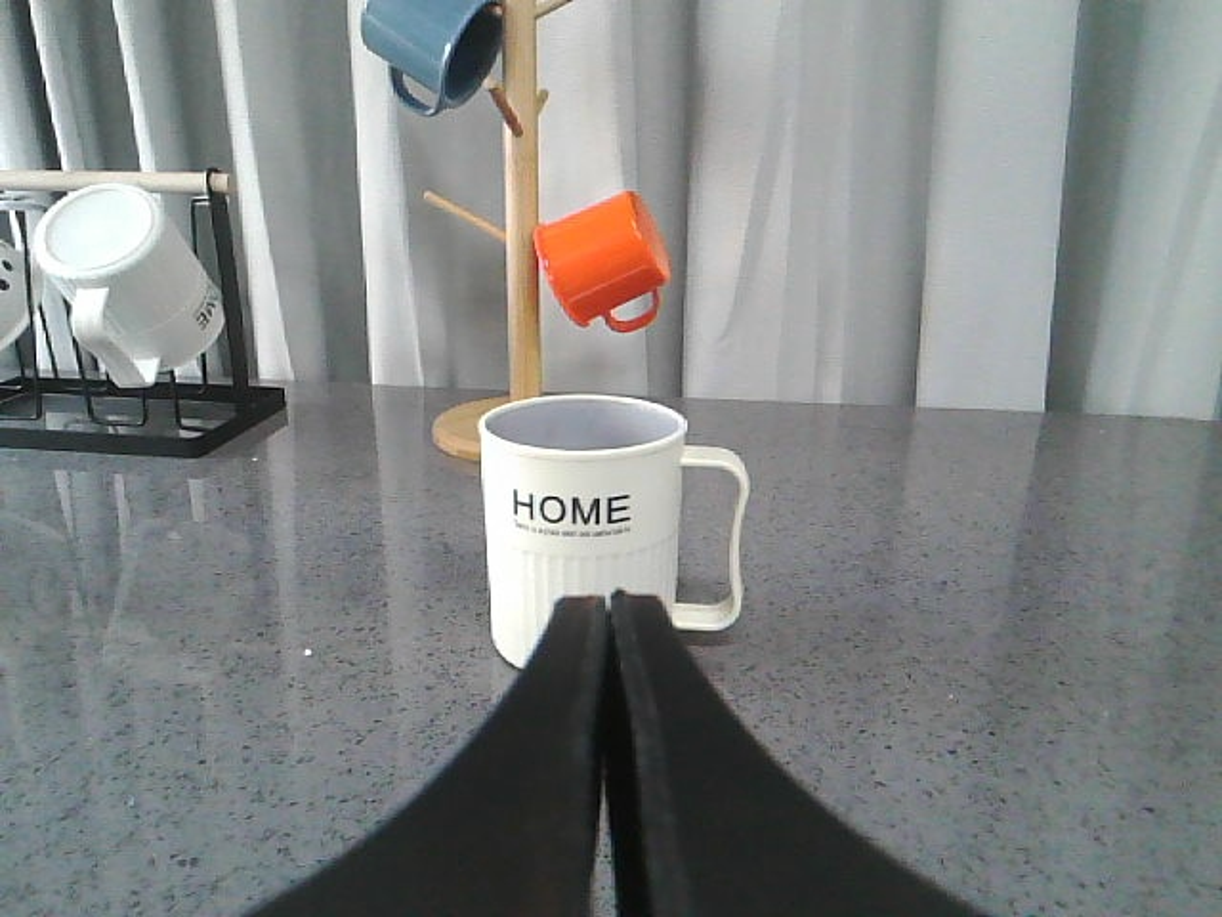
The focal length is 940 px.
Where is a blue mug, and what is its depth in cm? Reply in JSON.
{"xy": [440, 46], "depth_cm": 57.7}
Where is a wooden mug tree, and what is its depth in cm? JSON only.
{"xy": [520, 100], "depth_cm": 60.2}
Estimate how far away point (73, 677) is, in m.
0.373
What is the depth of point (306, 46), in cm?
76.8
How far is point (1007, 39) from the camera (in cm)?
64.7
